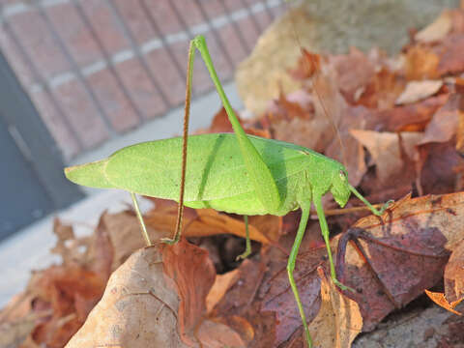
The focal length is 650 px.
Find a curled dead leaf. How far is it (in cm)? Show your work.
Location: (419, 91)
Edge pixels: (395, 101), (442, 81)
Apparent size = √((442 − 395)² + (101 − 81)²) = 51 px
Actual size ≈ 1.5 cm
Distance = focal length × actual size / apparent size = 650 × 1.5 / 51 = 19.1 cm
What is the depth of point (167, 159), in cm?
12.8
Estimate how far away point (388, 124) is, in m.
0.173
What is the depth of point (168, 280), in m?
0.126
